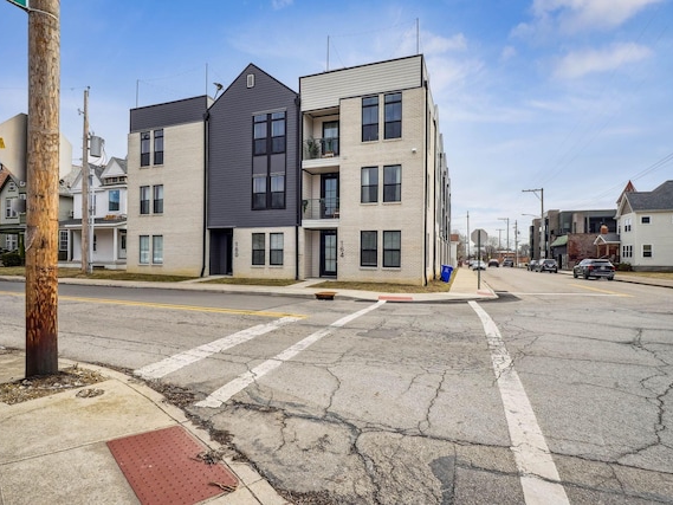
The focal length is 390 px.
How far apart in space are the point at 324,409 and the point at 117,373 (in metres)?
3.04

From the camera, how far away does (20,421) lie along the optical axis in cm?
361

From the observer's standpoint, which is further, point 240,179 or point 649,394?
point 240,179

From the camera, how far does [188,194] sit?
24.9 metres

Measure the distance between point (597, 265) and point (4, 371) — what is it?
36.8m

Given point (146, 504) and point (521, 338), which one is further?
point (521, 338)

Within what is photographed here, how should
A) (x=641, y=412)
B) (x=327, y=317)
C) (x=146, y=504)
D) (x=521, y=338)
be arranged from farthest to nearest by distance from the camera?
(x=327, y=317)
(x=521, y=338)
(x=641, y=412)
(x=146, y=504)

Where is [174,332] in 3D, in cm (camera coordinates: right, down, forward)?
(-347, 172, 832)

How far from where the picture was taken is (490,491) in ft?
9.31

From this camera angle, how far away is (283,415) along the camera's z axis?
4.13 m

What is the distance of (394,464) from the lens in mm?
3211

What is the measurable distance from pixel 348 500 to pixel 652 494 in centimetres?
215

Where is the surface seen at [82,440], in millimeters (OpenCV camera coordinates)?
(-2178, 1607, 3302)

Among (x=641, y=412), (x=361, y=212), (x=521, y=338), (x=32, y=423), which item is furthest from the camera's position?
(x=361, y=212)

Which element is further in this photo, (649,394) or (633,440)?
(649,394)

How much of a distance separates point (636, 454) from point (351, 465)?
2442 mm

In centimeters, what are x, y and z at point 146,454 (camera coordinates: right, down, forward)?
(-153, 162, 311)

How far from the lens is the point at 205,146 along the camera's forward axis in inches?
974

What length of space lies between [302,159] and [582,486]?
69.5 feet

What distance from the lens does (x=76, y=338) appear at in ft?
25.5

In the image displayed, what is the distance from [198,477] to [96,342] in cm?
588

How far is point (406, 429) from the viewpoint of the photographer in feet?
12.6

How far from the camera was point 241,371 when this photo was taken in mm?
5612
